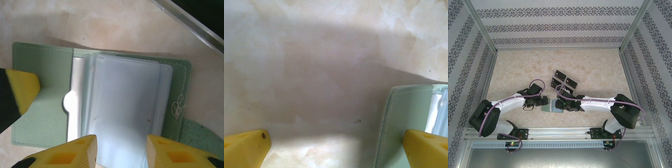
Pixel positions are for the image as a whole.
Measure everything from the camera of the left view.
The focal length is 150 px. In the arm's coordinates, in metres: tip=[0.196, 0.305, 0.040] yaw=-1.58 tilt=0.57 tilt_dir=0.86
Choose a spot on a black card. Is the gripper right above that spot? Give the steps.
Black card: at (211, 11)
Going straight down, the gripper lands at: (135, 128)
Gap right in the picture ~ 0.047 m
Gap up in the picture ~ 0.076 m
Picture right, in the arm's axes = (cos(yaw), sin(yaw)) = (cos(-1.58), sin(-1.58)) = (-0.009, -1.000)
Picture up, in the arm's axes = (-sin(yaw), cos(yaw)) = (1.000, -0.009)
Move = gap right * picture right + gap up * picture up = 0.047 * (-0.009, -1.000) + 0.076 * (1.000, -0.009) = (0.076, -0.048) m
New position = tip + move = (0.196, 0.305) + (0.076, -0.048) = (0.272, 0.257) m
Distance to move = sqrt(0.076**2 + (-0.048)**2) = 0.090 m
Lined up (within 0.02 m)? 0.090 >= 0.02, so no
